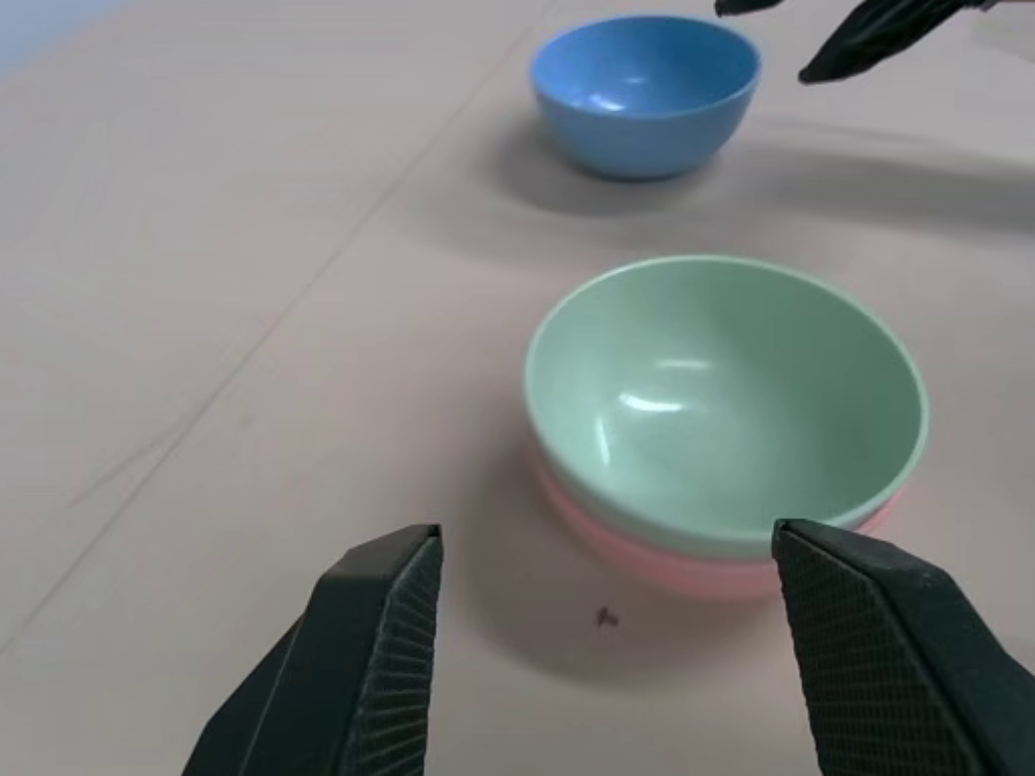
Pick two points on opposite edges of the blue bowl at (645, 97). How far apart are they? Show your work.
Physical size ≈ 11.7 cm
Endpoints: (535, 97), (750, 97)
Size in the image = 750 - 535 = 215 px
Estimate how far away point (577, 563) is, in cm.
29.3
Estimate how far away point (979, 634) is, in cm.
6.8
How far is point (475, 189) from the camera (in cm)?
46.4
